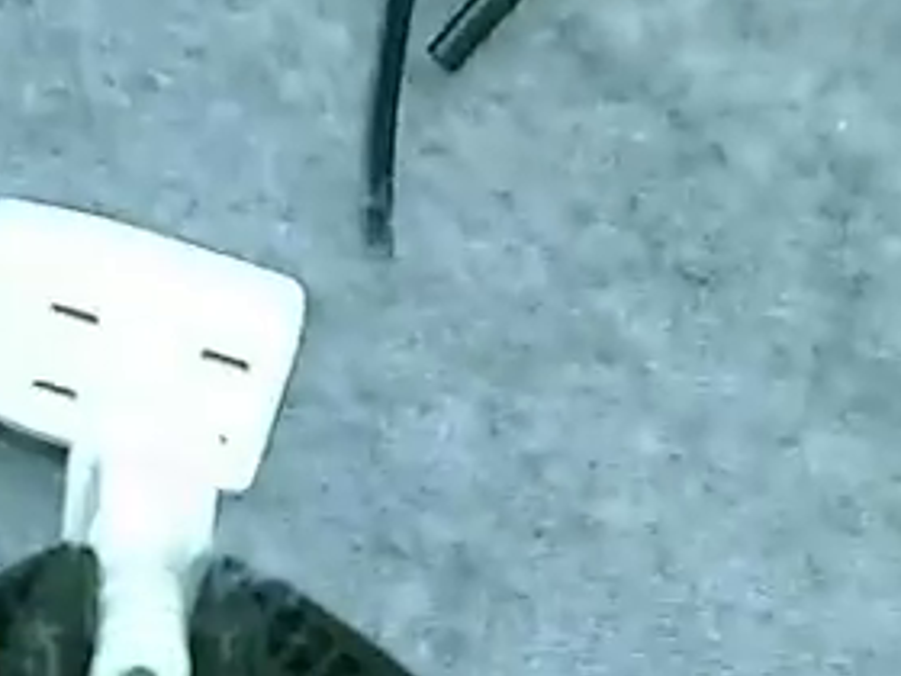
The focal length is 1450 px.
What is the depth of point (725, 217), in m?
0.209
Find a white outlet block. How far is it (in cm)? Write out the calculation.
Location: (111, 323)
Edge pixels: (61, 446), (129, 228)
Span in pixels = √((129 − 61)² + (446 − 228)²) = 228 px
True span ≈ 3.3 cm
Distance = focal length × true span ÷ span in pixels = 1450 × 3.3 ÷ 228 = 21.0 cm
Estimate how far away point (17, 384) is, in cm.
20.9
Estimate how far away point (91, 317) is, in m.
0.205
